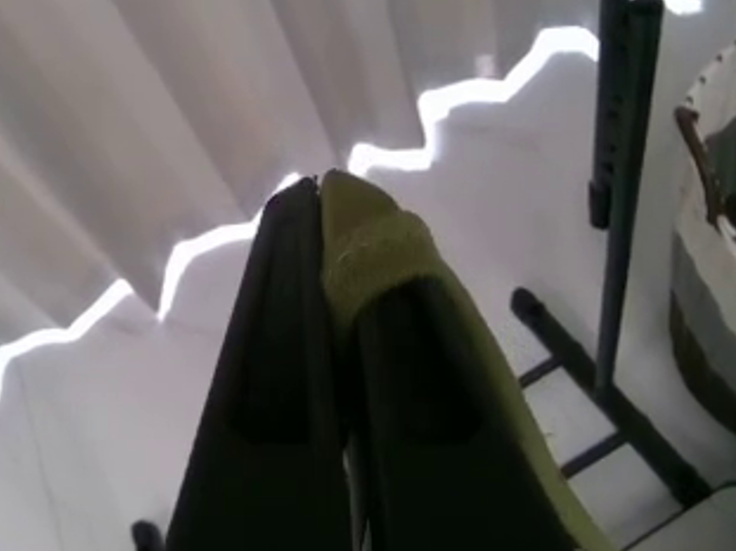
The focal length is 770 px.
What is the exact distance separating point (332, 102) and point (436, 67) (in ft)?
0.780

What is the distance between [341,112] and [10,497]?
2.913 feet

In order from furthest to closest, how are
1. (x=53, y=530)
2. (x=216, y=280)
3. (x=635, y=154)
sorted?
(x=216, y=280) → (x=53, y=530) → (x=635, y=154)

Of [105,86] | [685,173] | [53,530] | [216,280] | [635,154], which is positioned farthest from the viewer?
[216,280]

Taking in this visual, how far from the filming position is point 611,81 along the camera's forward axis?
0.631 meters

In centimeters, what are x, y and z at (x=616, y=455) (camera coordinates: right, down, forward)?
(34.6, 25.2, 116.1)

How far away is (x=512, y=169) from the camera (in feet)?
4.713

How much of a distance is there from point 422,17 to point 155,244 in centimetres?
62.5

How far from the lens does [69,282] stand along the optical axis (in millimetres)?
1351

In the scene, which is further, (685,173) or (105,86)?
(105,86)

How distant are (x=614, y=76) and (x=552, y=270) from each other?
726 mm

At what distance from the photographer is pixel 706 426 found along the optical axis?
1.156m

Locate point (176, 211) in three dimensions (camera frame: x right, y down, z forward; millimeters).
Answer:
(-347, -115, 1369)

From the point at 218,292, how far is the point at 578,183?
665 millimetres

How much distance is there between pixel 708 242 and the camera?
85.6 centimetres

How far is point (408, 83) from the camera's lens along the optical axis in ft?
4.513

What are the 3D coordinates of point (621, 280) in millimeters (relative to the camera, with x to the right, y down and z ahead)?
(273, 4, 887)

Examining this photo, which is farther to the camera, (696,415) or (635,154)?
(696,415)

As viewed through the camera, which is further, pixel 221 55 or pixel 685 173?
pixel 221 55

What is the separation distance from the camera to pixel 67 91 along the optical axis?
106.7cm

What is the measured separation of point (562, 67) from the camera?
1.522 m

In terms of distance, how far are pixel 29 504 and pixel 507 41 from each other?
1.193 meters

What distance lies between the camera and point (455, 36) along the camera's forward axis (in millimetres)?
1412
